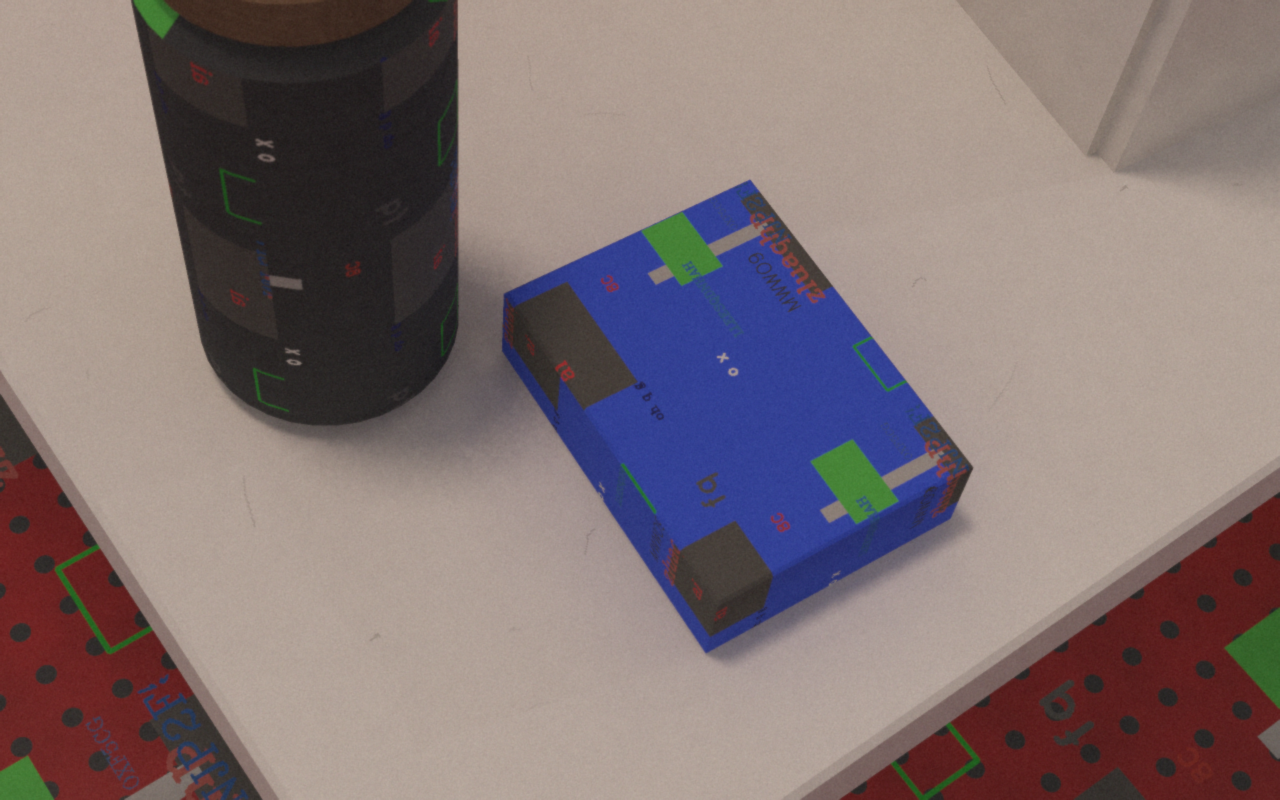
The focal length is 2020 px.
What is the distance between the camera and the box at pixel column 731, row 411?
[A] 669 millimetres
[B] 456 millimetres
B
Tell me which of pixel column 737, row 274 and pixel column 156, row 95 is more distant from the lens.
[A] pixel column 737, row 274
[B] pixel column 156, row 95
A
how far pixel column 540, row 321 from the box at pixel column 731, row 411
[A] 71 millimetres
[B] 49 millimetres
B
For this image, determine the depth of pixel column 1081, row 13.
[A] 262 millimetres
[B] 511 millimetres
B
